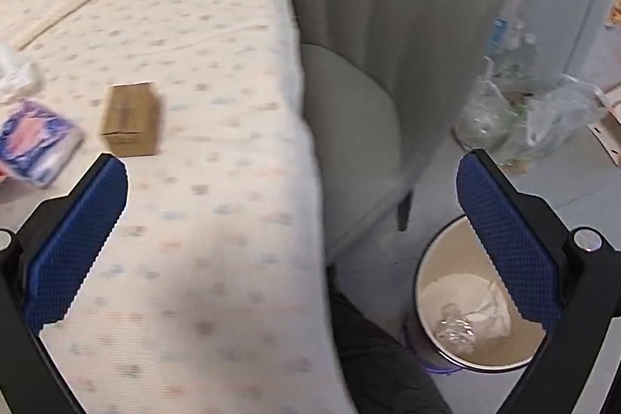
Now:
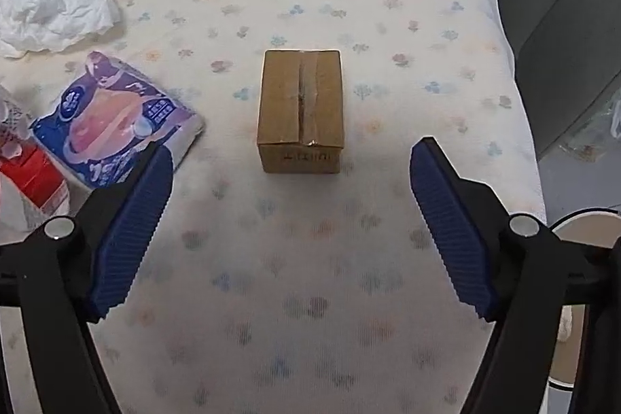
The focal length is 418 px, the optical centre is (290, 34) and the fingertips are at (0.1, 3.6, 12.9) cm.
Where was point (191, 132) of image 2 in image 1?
[74, 137]
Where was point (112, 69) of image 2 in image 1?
[32, 107]
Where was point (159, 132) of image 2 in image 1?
[55, 136]
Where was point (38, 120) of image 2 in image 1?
out of view
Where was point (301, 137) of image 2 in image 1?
[123, 128]
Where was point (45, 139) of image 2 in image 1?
out of view
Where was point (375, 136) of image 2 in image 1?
[180, 133]
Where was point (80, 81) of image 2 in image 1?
[14, 115]
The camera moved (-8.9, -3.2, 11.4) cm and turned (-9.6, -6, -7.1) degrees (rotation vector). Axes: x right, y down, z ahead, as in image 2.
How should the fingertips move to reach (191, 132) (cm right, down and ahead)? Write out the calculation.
Same point in image 1: (74, 137)
Lens distortion: too large to triangulate
Depth by eye ≈ 17.2 cm
Right of the camera ≈ -4.2 cm
Down from the camera ≈ 4.2 cm
Offset = (right, down, depth) - fingertips = (-4.2, 4.2, 17.2) - (0.1, 3.6, 12.9) = (-4.3, 0.6, 4.3) cm
Between the fingers? no
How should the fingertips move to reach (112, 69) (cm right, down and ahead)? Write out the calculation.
Same point in image 1: (32, 107)
Lens distortion: too large to triangulate
Depth by eye ≈ 18.6 cm
Right of the camera ≈ -8.5 cm
Down from the camera ≈ 1.6 cm
Offset = (right, down, depth) - fingertips = (-8.5, 1.6, 18.6) - (0.1, 3.6, 12.9) = (-8.6, -2.0, 5.7) cm
Between the fingers? no
